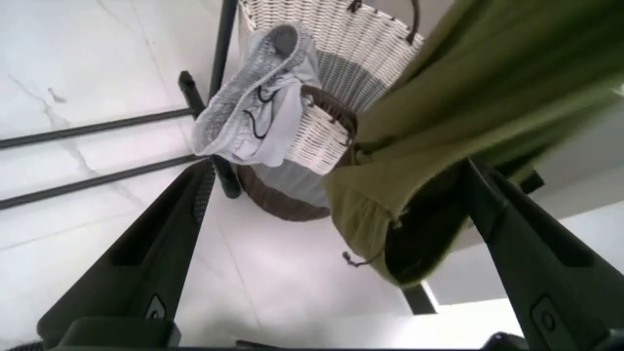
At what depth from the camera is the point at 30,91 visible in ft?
2.53

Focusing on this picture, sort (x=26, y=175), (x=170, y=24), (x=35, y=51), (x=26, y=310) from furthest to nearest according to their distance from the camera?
(x=170, y=24) → (x=35, y=51) → (x=26, y=175) → (x=26, y=310)

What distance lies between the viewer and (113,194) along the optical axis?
29.35 inches

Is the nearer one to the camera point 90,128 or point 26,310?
point 26,310

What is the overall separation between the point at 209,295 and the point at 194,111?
19.61 inches

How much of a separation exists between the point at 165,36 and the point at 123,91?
0.25m

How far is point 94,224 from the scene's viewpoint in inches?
27.76

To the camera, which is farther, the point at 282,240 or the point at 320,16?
the point at 282,240

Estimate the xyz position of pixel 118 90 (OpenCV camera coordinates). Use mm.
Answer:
(-527, -236, 858)

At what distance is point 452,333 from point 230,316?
2.121 ft

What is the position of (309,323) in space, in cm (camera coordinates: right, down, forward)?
(-0.3, 36.9, 78.7)

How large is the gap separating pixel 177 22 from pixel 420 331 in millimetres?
1215

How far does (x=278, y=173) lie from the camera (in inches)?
25.68

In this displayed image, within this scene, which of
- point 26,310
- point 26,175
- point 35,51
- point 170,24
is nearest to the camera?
point 26,310

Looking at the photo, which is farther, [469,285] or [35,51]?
[35,51]

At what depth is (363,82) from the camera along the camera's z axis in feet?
2.58

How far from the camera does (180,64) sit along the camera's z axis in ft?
3.17

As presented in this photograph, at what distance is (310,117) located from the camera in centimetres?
47.6

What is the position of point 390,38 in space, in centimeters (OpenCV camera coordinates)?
(16.9, -29.2, 66.7)

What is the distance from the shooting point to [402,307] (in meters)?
0.90

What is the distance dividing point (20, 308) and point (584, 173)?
1.52m

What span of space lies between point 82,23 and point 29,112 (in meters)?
0.33

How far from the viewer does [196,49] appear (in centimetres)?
101.4
